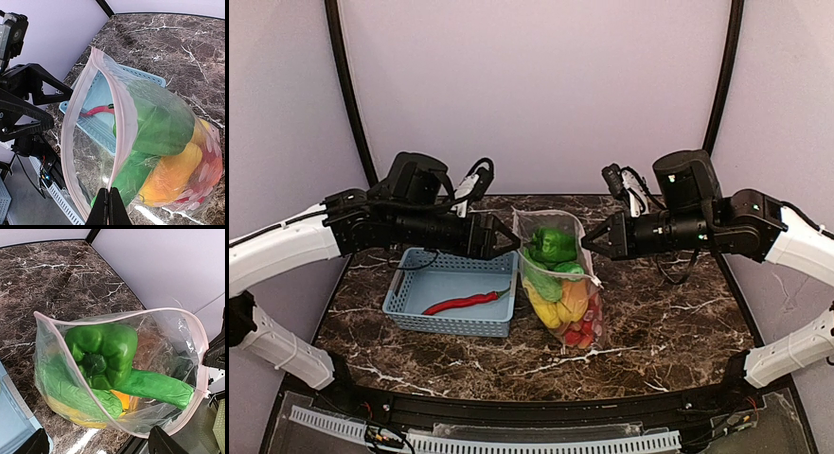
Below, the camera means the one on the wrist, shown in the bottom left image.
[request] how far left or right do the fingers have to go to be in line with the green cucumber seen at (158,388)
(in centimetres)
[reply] 6.7 cm right.
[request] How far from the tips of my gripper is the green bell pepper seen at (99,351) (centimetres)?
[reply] 7.5 cm.
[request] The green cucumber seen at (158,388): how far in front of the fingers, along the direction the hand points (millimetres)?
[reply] 79 mm.
